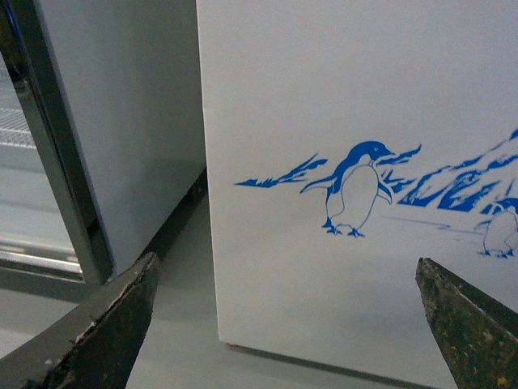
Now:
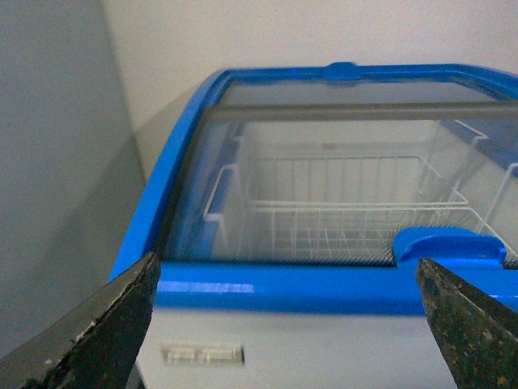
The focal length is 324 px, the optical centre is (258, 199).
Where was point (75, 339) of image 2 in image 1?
on the gripper
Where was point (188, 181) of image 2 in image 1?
hidden
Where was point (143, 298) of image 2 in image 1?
on the gripper
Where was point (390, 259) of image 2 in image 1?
moved
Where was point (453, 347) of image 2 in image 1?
on the gripper
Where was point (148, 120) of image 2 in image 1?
hidden
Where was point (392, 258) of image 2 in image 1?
moved
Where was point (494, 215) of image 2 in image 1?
out of view
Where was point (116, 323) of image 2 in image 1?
on the gripper
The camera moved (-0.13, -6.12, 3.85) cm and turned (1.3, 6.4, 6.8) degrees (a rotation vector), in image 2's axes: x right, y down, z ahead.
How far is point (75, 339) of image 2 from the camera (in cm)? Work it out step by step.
Match in image 1: it moves with the camera, so can't triangulate
Estimated depth: about 6.4 cm
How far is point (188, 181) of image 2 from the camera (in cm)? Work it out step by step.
Match in image 1: hidden, so can't triangulate
Estimated depth: about 35.4 cm
